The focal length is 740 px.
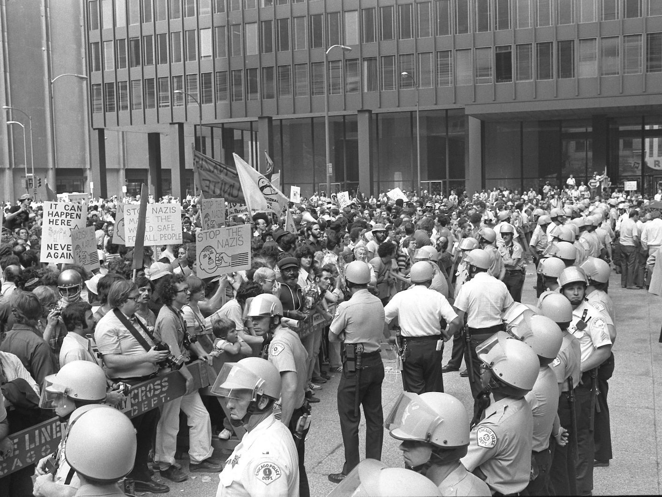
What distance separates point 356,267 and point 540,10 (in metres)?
45.3

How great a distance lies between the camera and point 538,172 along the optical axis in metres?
54.5

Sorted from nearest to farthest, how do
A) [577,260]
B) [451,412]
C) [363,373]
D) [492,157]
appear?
[451,412], [363,373], [577,260], [492,157]

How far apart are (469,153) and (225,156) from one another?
23.0 meters

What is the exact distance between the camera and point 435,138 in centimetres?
5654

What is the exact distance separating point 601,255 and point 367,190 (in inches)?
1542

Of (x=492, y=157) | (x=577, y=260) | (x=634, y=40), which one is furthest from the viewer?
(x=492, y=157)

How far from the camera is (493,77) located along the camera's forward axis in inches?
1922

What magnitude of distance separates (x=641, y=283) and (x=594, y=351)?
43.1ft

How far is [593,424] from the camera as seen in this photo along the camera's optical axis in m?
6.62

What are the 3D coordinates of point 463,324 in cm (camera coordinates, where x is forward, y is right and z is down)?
(891, 159, 91)

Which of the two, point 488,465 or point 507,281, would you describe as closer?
point 488,465

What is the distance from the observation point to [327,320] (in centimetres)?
1003

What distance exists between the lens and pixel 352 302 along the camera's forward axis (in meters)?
6.98

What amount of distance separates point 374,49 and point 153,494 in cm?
4814

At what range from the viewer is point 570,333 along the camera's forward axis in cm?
608

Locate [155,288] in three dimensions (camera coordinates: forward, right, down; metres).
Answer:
(7.63, -1.80, 0.41)

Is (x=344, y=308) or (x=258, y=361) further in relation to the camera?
(x=344, y=308)

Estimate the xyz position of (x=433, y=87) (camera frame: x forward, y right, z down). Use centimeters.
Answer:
(5063, 699, -1092)

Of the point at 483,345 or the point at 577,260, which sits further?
the point at 577,260

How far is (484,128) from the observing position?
54.5m

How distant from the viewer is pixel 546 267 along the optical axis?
805cm

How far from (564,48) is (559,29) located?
126 centimetres
